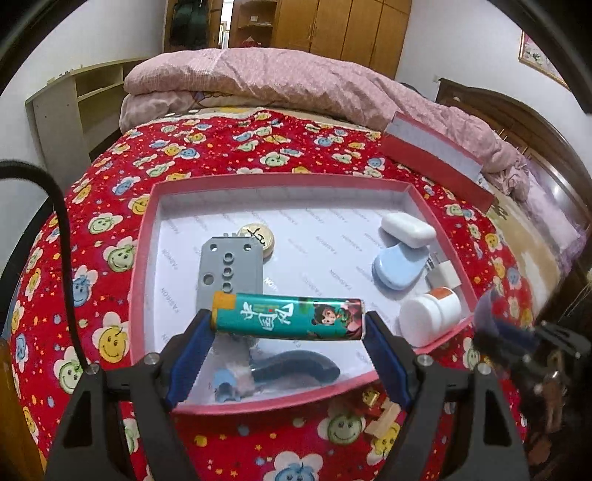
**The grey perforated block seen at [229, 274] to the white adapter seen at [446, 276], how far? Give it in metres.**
0.192

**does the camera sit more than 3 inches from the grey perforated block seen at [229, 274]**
yes

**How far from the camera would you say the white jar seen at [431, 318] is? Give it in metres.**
0.133

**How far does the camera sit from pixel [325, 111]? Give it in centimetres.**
58.1

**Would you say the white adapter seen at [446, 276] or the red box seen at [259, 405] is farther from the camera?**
white adapter

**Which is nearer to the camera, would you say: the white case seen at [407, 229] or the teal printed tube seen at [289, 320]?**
teal printed tube

